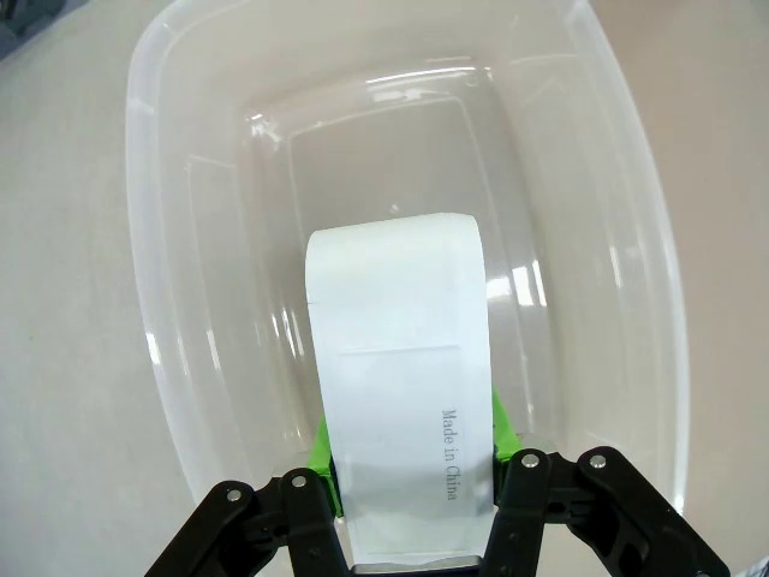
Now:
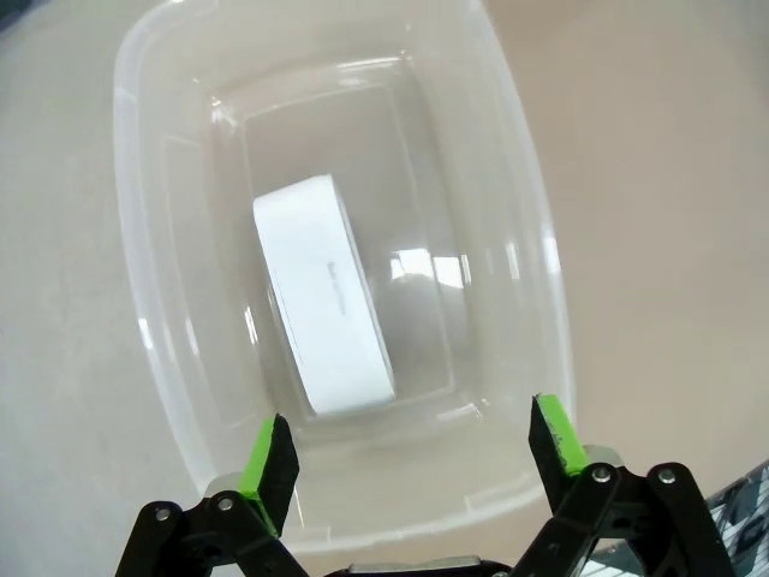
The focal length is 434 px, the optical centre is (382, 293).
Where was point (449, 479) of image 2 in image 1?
hidden
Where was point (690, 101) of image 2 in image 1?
out of view
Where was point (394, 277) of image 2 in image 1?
hidden
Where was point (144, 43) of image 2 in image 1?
[166, 40]
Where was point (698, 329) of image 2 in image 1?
out of view
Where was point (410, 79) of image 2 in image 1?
[492, 95]
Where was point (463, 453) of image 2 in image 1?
hidden
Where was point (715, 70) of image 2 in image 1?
out of view
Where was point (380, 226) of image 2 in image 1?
hidden
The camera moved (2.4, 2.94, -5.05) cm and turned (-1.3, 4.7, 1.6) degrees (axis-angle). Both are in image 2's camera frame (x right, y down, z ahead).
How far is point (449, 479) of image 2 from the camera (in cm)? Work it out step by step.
Same point in image 1: hidden, so can't triangulate
Depth by eye ~ 32.2 cm
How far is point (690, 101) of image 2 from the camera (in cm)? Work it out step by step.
Same point in image 1: out of view, so can't triangulate
Depth by eye ~ 30.4 cm
